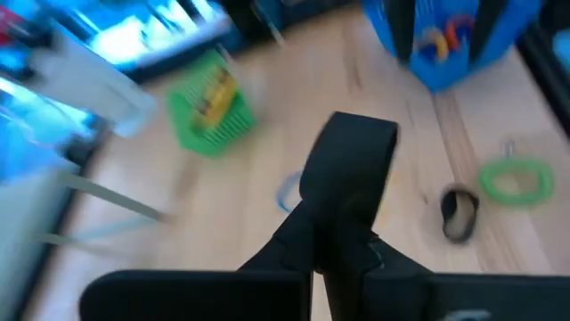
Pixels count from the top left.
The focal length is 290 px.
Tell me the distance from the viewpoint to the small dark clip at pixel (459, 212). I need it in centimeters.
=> around 26.5 centimeters
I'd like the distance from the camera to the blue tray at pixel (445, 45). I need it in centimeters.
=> around 33.0 centimeters
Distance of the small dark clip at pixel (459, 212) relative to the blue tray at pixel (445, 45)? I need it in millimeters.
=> around 195 millimeters
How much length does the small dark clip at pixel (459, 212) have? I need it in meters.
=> around 0.053 meters
